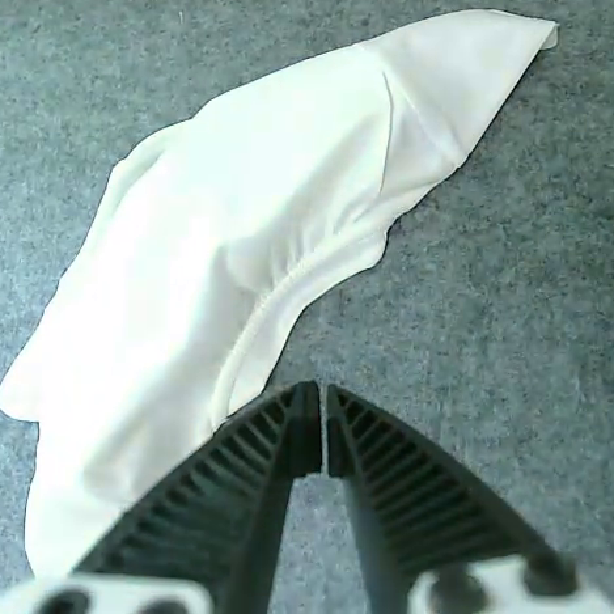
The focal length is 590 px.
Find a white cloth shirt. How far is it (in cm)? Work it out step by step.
Location: (253, 204)
Endpoints: (132, 152), (304, 307)
Size in pixels = √((304 − 132)² + (307 − 152)²) = 232 px
True size ≈ 11.8 cm
Distance = focal length × true size ÷ size in pixels = 590 × 11.8 ÷ 232 = 30.0 cm
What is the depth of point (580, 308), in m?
0.29
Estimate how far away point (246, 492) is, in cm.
9.6
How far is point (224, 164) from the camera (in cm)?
28.6
